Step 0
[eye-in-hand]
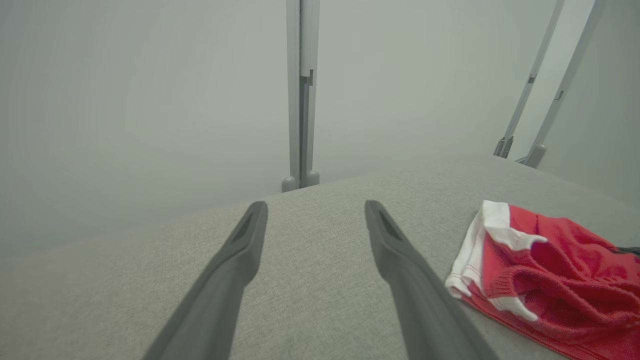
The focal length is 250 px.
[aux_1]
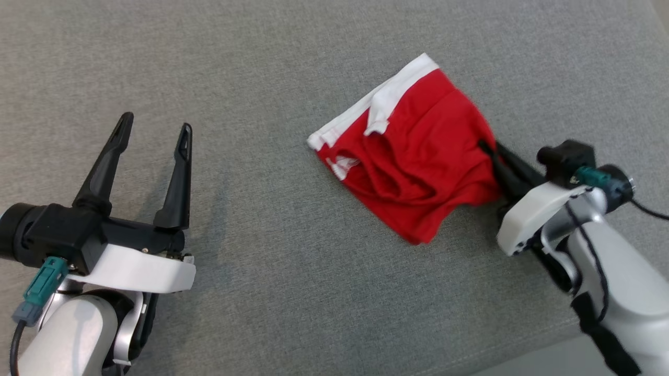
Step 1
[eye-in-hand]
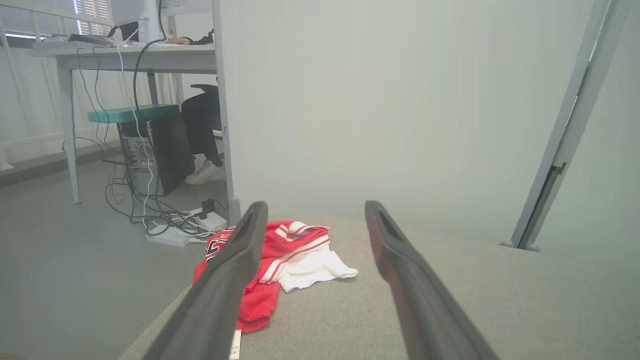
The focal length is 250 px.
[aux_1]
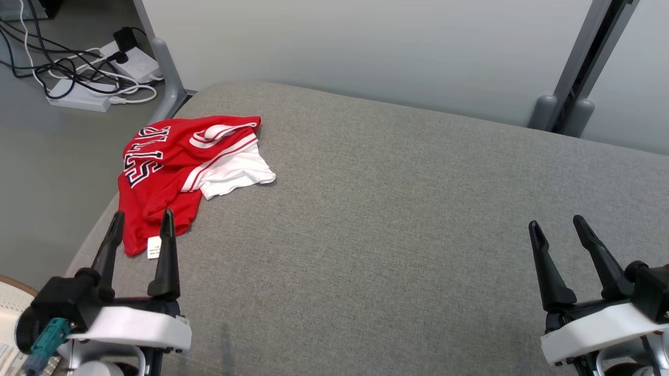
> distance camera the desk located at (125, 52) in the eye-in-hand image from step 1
Approx. 86.0 centimetres
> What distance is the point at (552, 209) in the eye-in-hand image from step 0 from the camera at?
Approx. 32.9 centimetres
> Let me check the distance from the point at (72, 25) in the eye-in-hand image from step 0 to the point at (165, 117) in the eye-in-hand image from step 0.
Approx. 17.8 centimetres
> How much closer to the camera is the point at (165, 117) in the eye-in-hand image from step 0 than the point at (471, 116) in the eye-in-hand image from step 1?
19.6 centimetres
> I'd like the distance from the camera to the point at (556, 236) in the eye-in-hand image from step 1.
Approx. 70.8 centimetres
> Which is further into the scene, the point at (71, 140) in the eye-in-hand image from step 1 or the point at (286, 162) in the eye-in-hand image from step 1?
The point at (71, 140) in the eye-in-hand image from step 1
